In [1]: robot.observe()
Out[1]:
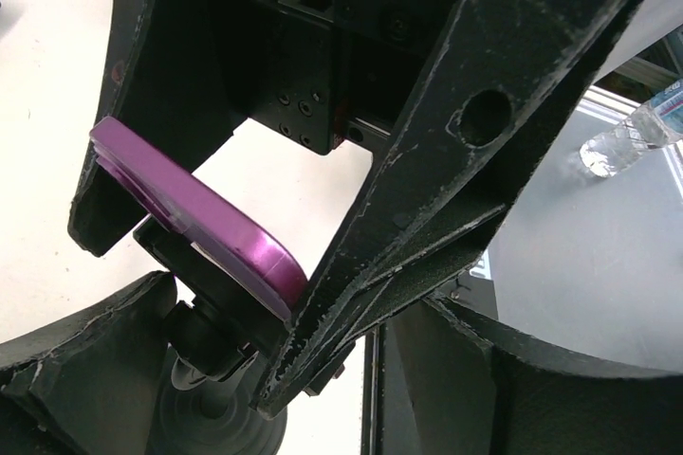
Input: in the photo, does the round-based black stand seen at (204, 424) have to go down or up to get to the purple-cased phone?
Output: Up.
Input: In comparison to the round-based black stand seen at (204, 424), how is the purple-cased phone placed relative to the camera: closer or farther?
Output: Closer.
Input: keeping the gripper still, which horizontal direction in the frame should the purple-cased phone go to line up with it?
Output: Right.
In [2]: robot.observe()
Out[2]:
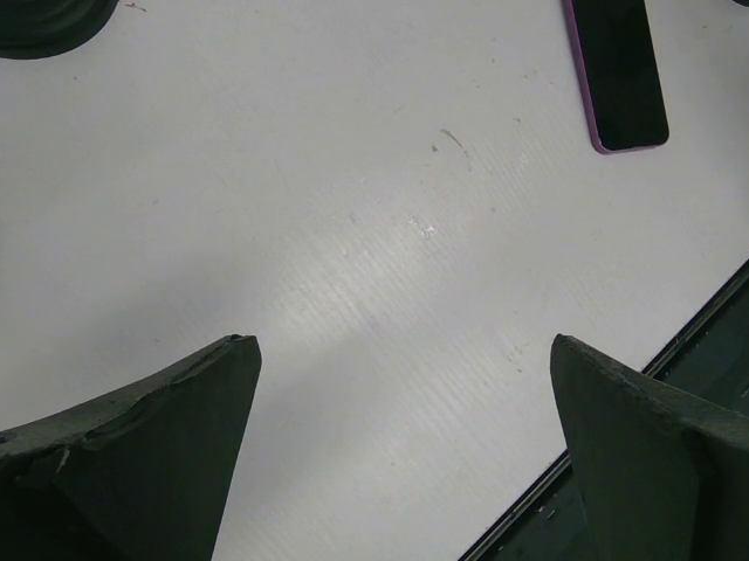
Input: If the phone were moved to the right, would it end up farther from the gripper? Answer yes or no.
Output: Yes.
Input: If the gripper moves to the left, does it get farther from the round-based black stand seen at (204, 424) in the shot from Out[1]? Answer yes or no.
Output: No.
